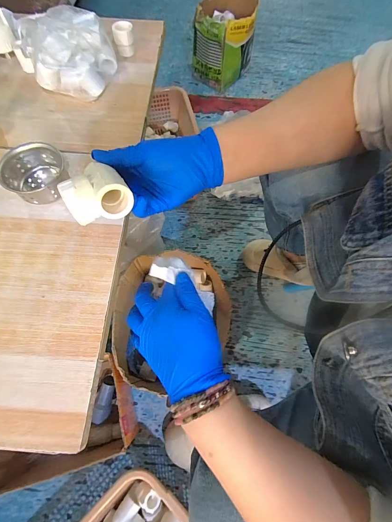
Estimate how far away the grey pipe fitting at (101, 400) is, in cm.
62.7
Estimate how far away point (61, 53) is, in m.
0.369
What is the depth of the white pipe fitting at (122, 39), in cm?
45.1
